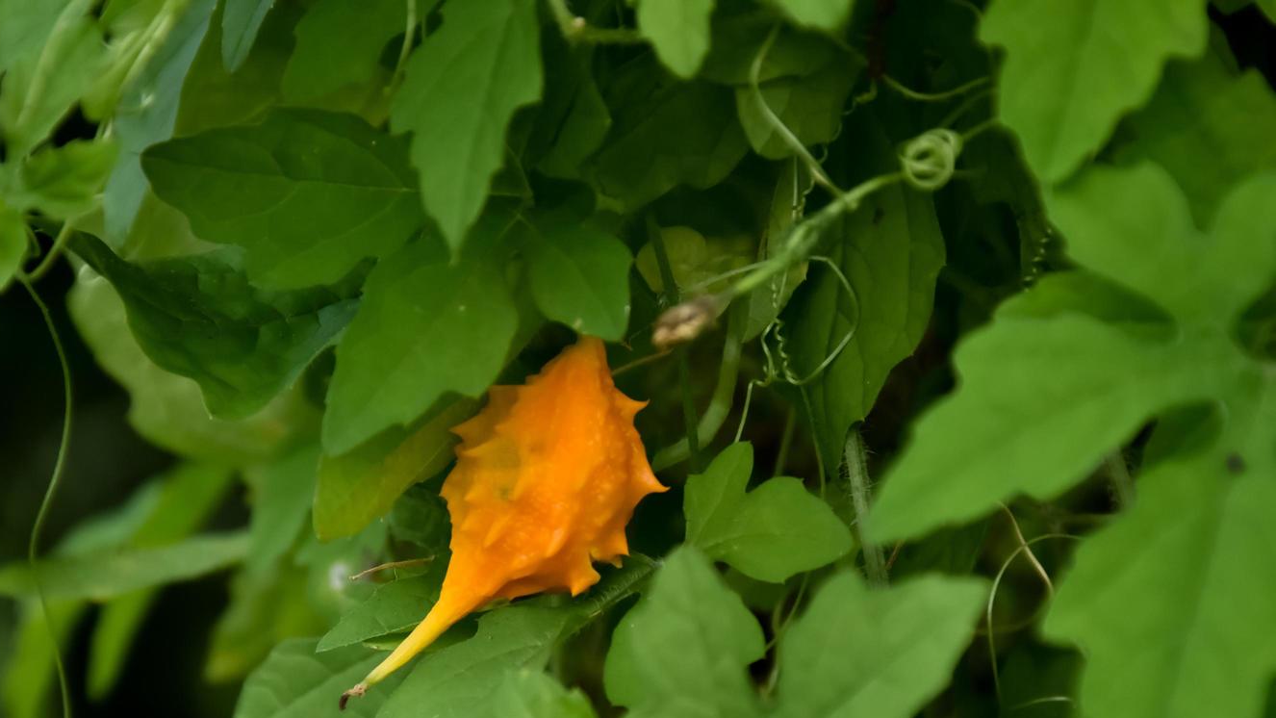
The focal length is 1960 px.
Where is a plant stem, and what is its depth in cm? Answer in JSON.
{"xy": [875, 580], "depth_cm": 29.4}
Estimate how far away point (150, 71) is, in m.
0.328
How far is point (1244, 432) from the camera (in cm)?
23.7
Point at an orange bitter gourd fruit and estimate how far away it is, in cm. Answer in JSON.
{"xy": [538, 493], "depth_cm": 28.5}
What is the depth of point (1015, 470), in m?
0.232
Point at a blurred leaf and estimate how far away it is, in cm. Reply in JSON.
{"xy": [816, 680], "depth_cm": 24.5}
